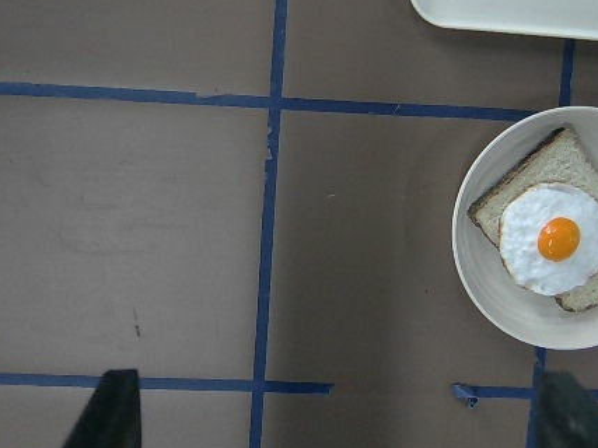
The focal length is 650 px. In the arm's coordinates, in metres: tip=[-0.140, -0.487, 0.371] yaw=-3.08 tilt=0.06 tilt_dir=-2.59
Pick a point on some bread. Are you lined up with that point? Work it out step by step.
Bread: at (560, 158)
Going straight down, the gripper lands at: (275, 187)
Error right in the image ≈ 0.231 m
Error up in the image ≈ 0.023 m
Image right, in the arm's axes = (cos(yaw), sin(yaw)) = (cos(-3.08), sin(-3.08)) = (-0.998, -0.062)
Image up, in the arm's axes = (-sin(yaw), cos(yaw)) = (0.062, -0.998)
Move = error right * image right + error up * image up = 0.231 * (-0.998, -0.062) + 0.023 * (0.062, -0.998) = (-0.229, -0.037) m
Goal = tip + move = (-0.140, -0.487) + (-0.229, -0.037) = (-0.369, -0.524) m
Length of the move = sqrt((-0.229)^2 + (-0.037)^2) = 0.232 m
Lined up (within 0.02 m)? 0.232 >= 0.02, so no
